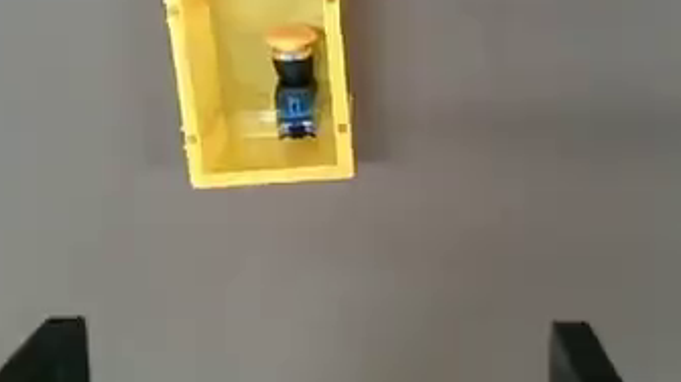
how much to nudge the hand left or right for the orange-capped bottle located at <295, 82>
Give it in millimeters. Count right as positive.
-49

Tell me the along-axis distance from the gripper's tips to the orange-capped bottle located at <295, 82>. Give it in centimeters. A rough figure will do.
42

